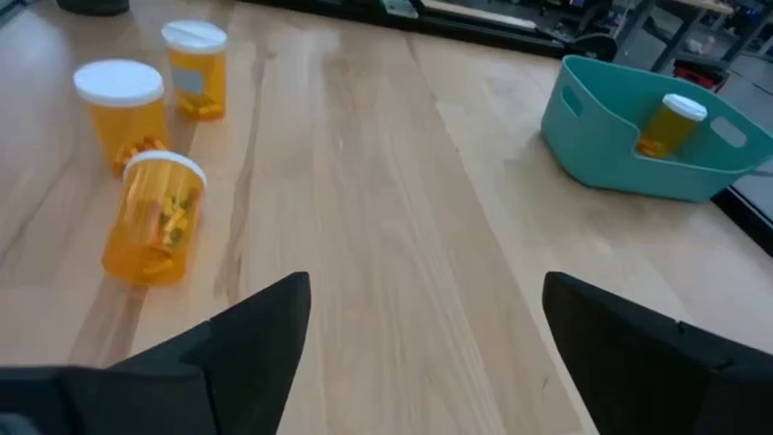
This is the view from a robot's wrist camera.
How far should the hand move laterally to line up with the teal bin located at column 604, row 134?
7.1 in to the right
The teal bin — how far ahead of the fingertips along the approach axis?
10.1 in
